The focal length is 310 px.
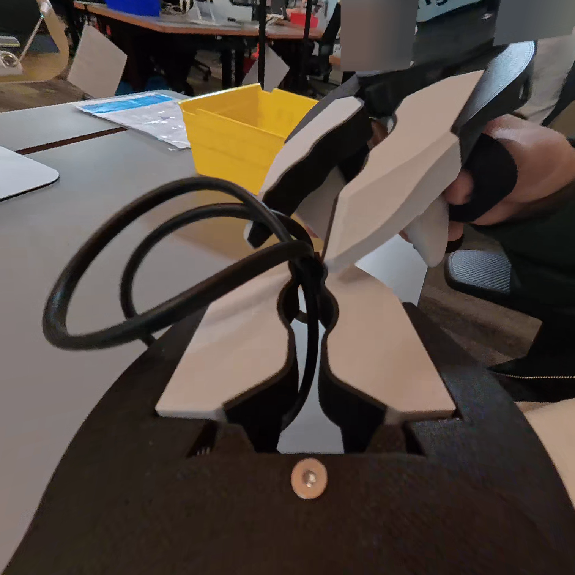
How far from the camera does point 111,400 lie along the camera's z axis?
7.2 centimetres

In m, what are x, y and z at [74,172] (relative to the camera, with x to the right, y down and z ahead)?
(-0.294, -0.165, 0.451)

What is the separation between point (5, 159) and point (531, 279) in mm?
643

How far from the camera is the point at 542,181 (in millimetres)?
149

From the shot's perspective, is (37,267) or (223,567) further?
(37,267)

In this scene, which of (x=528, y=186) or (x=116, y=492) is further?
(x=528, y=186)

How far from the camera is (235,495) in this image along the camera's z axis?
0.051 m

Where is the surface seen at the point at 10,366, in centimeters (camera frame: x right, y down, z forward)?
(-19.7, 5.5, 24.6)

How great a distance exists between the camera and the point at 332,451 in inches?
8.69

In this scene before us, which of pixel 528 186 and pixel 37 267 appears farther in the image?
pixel 37 267

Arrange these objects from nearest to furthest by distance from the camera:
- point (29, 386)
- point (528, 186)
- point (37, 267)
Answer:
point (528, 186) → point (29, 386) → point (37, 267)

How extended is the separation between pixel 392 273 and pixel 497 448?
0.325 meters

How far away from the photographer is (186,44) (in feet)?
6.715

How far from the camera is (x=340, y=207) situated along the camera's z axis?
9.2 cm

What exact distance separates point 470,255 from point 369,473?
382mm

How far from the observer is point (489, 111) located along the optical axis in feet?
0.295

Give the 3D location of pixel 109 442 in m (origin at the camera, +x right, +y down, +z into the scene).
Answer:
(-0.033, 0.029, 0.064)

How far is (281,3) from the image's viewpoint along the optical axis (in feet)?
9.764

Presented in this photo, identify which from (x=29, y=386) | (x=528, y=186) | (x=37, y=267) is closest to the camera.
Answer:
(x=528, y=186)

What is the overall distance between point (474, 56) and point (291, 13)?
15.128 feet

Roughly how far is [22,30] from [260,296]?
436 millimetres

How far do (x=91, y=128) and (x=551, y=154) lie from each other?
2.213 feet

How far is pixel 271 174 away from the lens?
129mm
